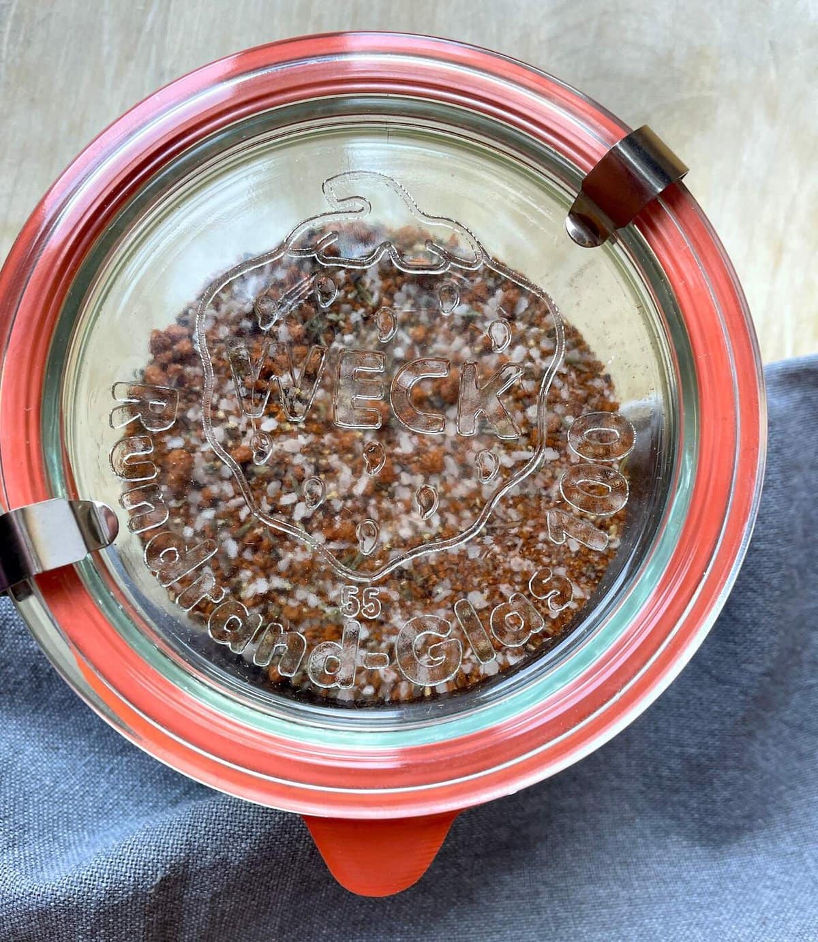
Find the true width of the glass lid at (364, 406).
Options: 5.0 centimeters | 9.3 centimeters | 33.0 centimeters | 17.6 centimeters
9.3 centimeters
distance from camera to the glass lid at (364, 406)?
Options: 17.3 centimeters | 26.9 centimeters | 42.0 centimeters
17.3 centimeters
